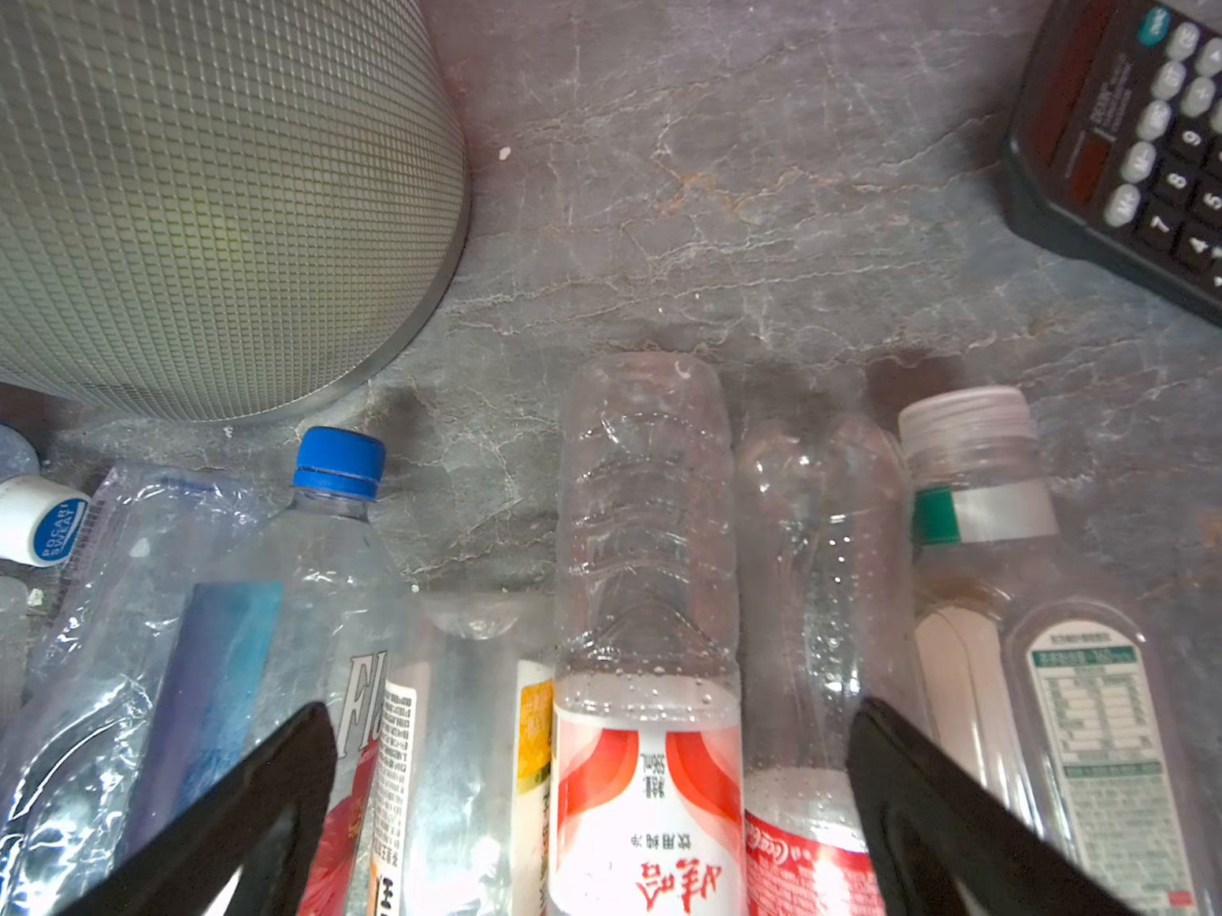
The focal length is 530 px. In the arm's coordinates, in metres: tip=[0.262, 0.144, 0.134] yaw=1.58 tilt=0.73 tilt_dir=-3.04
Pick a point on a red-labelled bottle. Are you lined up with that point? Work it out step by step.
Red-labelled bottle: pixel (812, 862)
Going straight down, the gripper lands at: (606, 675)
Offset right in the image: about 0.058 m
Offset up in the image: about -0.046 m
Image right, in the arm's axes = (cos(yaw), sin(yaw)) = (cos(1.58), sin(1.58)) = (-0.009, 1.000)
Image up, in the arm's axes = (-sin(yaw), cos(yaw)) = (-1.000, -0.009)
Move = offset right * image right + offset up * image up = 0.058 * (-0.009, 1.000) + (-0.046) * (-1.000, -0.009) = (0.045, 0.058) m
Target = tip + move = (0.262, 0.144) + (0.045, 0.058) = (0.307, 0.202) m
Distance to move = sqrt(0.045^2 + 0.058^2) = 0.073 m
Lined up (within 0.02 m)? 0.073 >= 0.02, so no
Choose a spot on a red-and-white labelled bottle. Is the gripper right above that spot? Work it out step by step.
Red-and-white labelled bottle: pixel (643, 788)
Going straight down, the gripper lands at: (606, 675)
Offset right in the image: about 0.010 m
Offset up in the image: about -0.027 m
Image right, in the arm's axes = (cos(yaw), sin(yaw)) = (cos(1.58), sin(1.58)) = (-0.009, 1.000)
Image up, in the arm's axes = (-sin(yaw), cos(yaw)) = (-1.000, -0.009)
Move = offset right * image right + offset up * image up = 0.010 * (-0.009, 1.000) + (-0.027) * (-1.000, -0.009) = (0.027, 0.010) m
Target = tip + move = (0.262, 0.144) + (0.027, 0.010) = (0.289, 0.154) m
Distance to move = sqrt(0.027^2 + 0.010^2) = 0.029 m
Lined up (within 0.02 m)? 0.029 >= 0.02, so no
